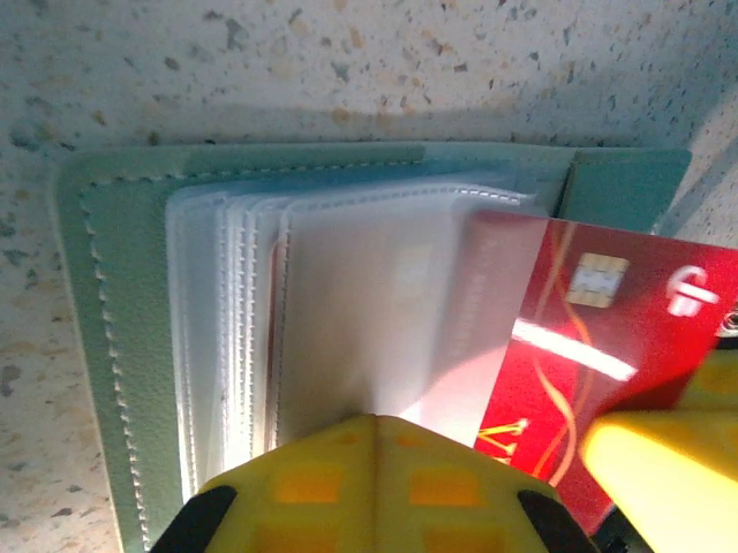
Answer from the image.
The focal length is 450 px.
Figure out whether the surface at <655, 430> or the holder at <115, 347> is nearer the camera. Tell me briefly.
The holder at <115, 347> is nearer.

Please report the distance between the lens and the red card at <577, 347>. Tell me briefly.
Depth: 0.093 m.

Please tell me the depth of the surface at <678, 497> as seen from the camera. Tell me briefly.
Close to 0.087 m.

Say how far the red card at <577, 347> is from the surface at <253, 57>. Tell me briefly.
Straight line: 0.081 m.

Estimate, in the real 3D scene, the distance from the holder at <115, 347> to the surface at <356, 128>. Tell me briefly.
Around 0.051 m, point to point.

